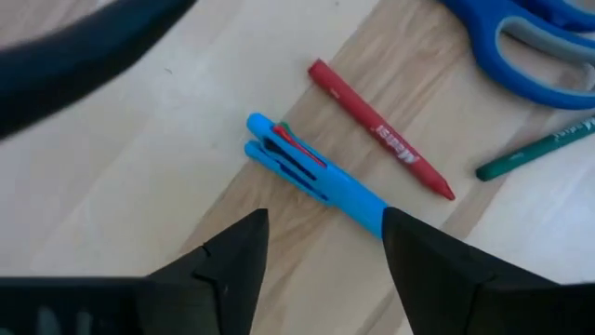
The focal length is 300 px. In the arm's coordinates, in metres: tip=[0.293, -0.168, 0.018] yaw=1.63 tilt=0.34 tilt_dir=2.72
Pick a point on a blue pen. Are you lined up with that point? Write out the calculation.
Blue pen: pixel (311, 167)
Where the gripper would land: (313, 210)
Offset right in the picture ≈ -0.002 m
Offset up in the picture ≈ 0.019 m
Picture right, in the arm's axes = (cos(yaw), sin(yaw)) = (cos(1.63), sin(1.63)) = (-0.059, 0.998)
Picture up, in the arm's axes = (-sin(yaw), cos(yaw)) = (-0.998, -0.059)
Move = offset right · picture right + offset up · picture up = -0.002 · (-0.059, 0.998) + 0.019 · (-0.998, -0.059) = (-0.019, -0.003) m
Target = tip + move = (0.293, -0.168) + (-0.019, -0.003) = (0.274, -0.171) m
Distance to move = √((-0.019)² + (-0.003)²) = 0.019 m
Lined up (within 0.02 m)? 0.019 < 0.02, so yes
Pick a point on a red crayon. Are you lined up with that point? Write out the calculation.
Red crayon: pixel (379, 129)
Where the gripper would land: (313, 210)
Offset right in the picture ≈ 0.029 m
Offset up in the picture ≈ 0.035 m
Picture right, in the arm's axes = (cos(yaw), sin(yaw)) = (cos(1.63), sin(1.63)) = (-0.059, 0.998)
Picture up, in the arm's axes = (-sin(yaw), cos(yaw)) = (-0.998, -0.059)
Move = offset right · picture right + offset up · picture up = 0.029 · (-0.059, 0.998) + 0.035 · (-0.998, -0.059) = (-0.037, 0.027) m
Target = tip + move = (0.293, -0.168) + (-0.037, 0.027) = (0.256, -0.141) m
Distance to move = √((-0.037)² + 0.027²) = 0.046 m
Lined up (within 0.02 m)? 0.046 ≥ 0.02, so no
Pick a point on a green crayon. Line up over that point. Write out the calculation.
Green crayon: pixel (539, 147)
Where the gripper would land: (313, 210)
Offset right in the picture ≈ 0.107 m
Offset up in the picture ≈ 0.028 m
Picture right, in the arm's axes = (cos(yaw), sin(yaw)) = (cos(1.63), sin(1.63)) = (-0.059, 0.998)
Picture up, in the arm's axes = (-sin(yaw), cos(yaw)) = (-0.998, -0.059)
Move = offset right · picture right + offset up · picture up = 0.107 · (-0.059, 0.998) + 0.028 · (-0.998, -0.059) = (-0.034, 0.105) m
Target = tip + move = (0.293, -0.168) + (-0.034, 0.105) = (0.259, -0.063) m
Distance to move = √((-0.034)² + 0.105²) = 0.110 m
Lined up already (within 0.02 m)? 0.110 ≥ 0.02, so no
